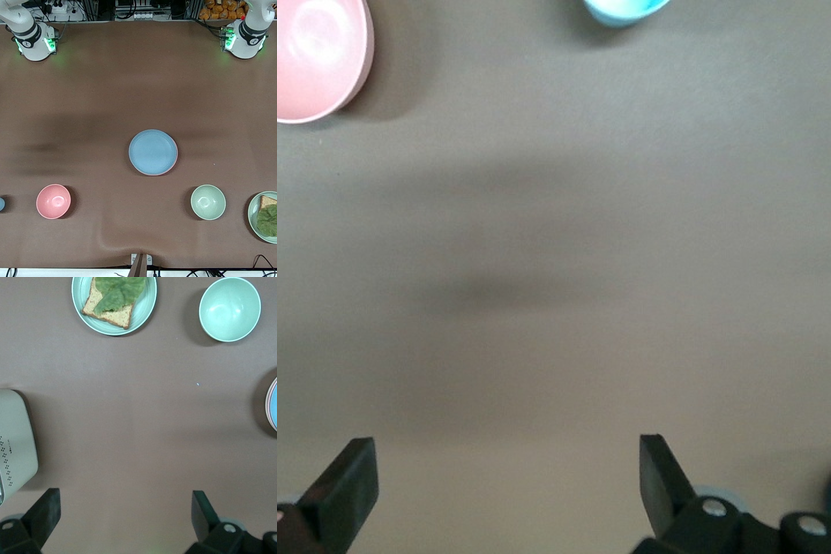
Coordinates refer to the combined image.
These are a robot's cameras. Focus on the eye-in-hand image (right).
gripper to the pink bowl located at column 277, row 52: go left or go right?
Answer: Left, that's it.
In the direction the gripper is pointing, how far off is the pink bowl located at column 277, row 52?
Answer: Roughly 22.8 centimeters.
